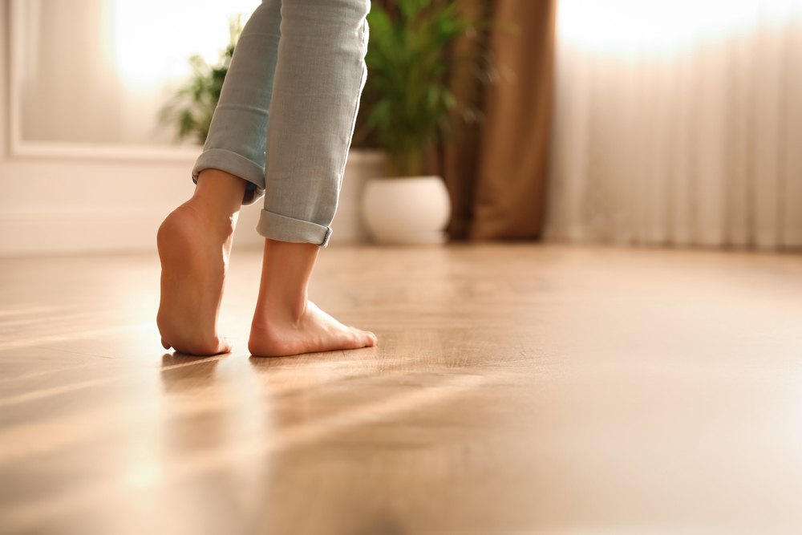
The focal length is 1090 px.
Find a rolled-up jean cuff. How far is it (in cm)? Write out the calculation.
Location: (234, 169)
Edges: (200, 154), (264, 185)
Apparent size = √((264 − 200)² + (185 − 154)²) = 71 px
Physical size ≈ 10.2 cm
Depth = focal length × physical size / apparent size = 1090 × 10.2 / 71 = 156.6 cm
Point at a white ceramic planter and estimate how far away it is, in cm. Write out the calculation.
Location: (406, 209)
Edges: (362, 207), (450, 212)
Apparent size = √((450 − 362)² + (212 − 207)²) = 88 px
Physical size ≈ 28.5 cm
Depth = focal length × physical size / apparent size = 1090 × 28.5 / 88 = 353.0 cm
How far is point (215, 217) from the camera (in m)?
1.564
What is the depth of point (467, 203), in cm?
386.3
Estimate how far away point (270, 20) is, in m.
1.625
